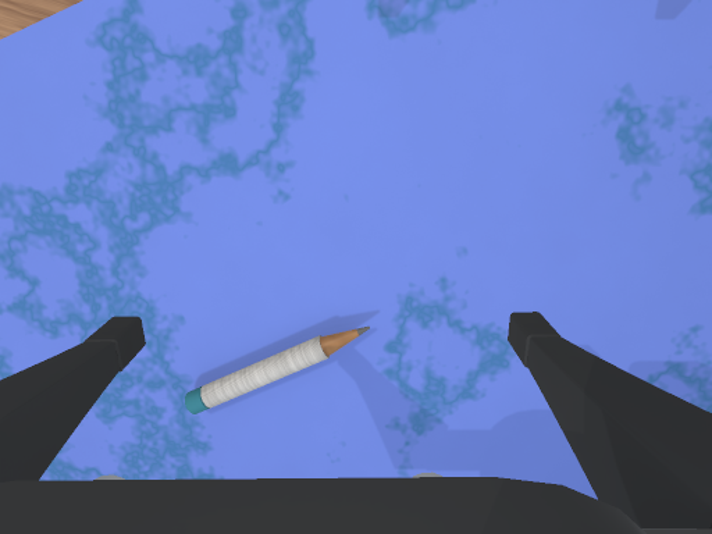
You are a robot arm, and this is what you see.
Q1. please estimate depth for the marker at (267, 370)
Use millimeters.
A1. 234 mm

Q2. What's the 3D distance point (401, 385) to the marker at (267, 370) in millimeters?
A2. 73 mm

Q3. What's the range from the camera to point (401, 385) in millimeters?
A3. 248 mm

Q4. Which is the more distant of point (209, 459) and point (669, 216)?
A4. point (209, 459)

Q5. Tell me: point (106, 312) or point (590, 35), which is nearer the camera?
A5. point (590, 35)

